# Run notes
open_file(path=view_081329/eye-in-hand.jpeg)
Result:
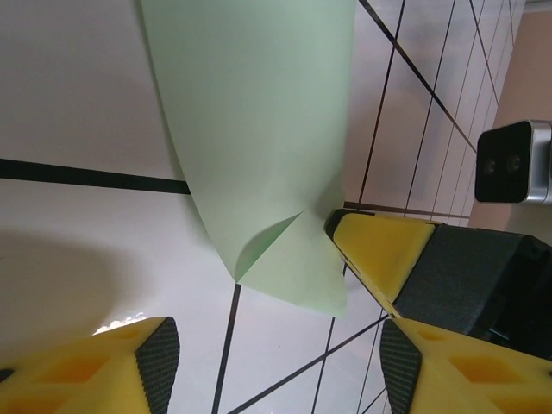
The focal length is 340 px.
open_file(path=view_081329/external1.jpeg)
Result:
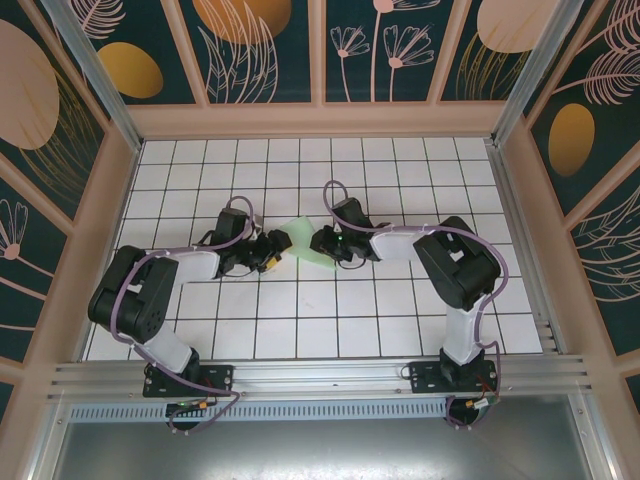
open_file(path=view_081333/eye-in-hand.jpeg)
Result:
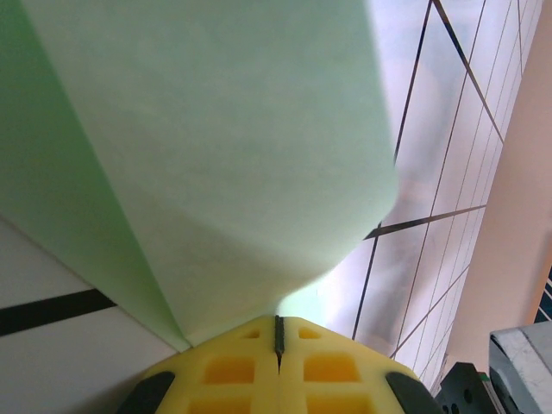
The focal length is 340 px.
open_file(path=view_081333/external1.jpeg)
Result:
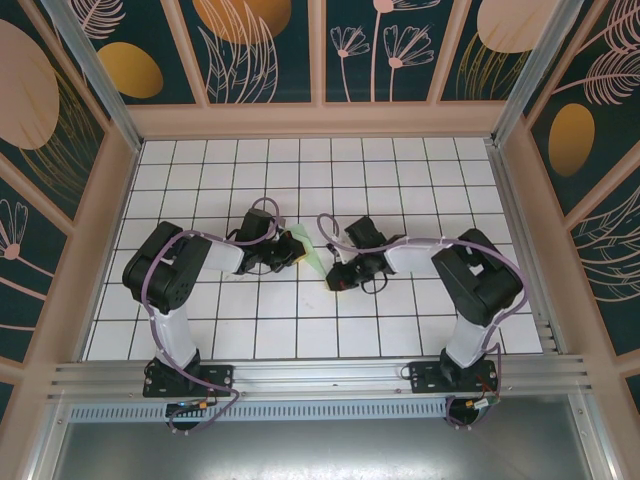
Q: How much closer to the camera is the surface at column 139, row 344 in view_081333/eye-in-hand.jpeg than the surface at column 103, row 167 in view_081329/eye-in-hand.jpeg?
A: 2.3 cm
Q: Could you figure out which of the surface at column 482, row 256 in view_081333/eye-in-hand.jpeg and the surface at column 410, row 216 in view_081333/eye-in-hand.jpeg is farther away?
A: the surface at column 482, row 256 in view_081333/eye-in-hand.jpeg
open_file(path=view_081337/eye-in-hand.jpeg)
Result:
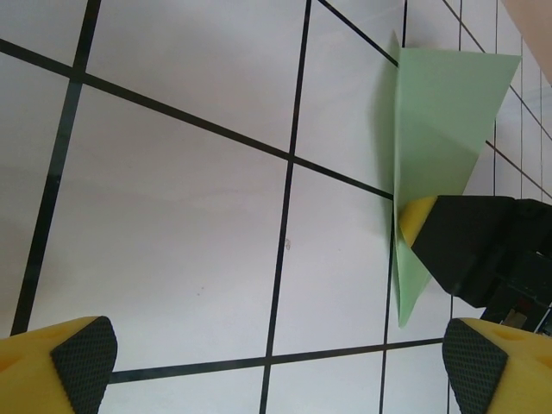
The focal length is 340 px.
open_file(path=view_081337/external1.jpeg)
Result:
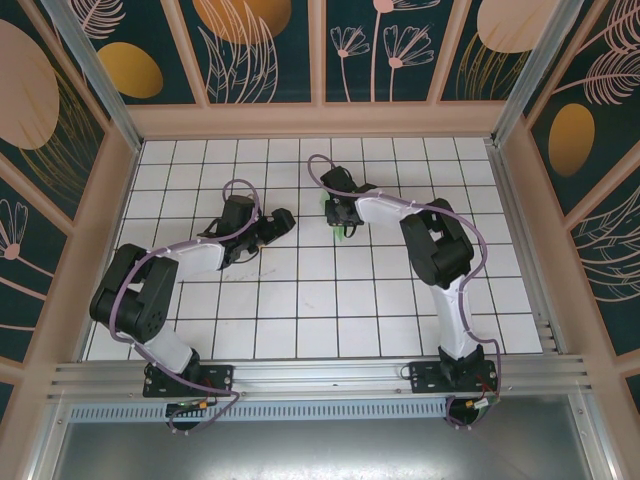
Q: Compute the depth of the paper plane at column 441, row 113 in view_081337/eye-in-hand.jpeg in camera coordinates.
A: 26.0 cm
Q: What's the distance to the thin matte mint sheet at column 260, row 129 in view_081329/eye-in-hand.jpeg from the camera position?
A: 12.7 cm
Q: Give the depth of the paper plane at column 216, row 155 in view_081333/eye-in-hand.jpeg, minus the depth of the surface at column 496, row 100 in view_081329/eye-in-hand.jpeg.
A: -49.8 cm
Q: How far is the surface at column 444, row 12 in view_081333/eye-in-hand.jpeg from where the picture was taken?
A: 15.4 cm
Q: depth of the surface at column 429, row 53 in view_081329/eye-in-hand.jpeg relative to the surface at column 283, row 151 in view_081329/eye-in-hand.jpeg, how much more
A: 11.4 cm
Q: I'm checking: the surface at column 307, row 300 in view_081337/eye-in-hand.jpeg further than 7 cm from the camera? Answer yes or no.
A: yes
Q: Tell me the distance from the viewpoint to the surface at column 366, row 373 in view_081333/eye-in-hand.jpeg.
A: 6.4 cm
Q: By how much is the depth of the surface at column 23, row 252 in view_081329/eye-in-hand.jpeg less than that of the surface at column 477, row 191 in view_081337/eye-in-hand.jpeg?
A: 26.6 cm
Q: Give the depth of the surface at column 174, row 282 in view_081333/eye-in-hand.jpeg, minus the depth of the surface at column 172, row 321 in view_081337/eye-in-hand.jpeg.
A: -6.6 cm
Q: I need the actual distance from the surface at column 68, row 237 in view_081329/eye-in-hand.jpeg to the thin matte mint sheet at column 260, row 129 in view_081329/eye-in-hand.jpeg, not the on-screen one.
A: 7.3 cm
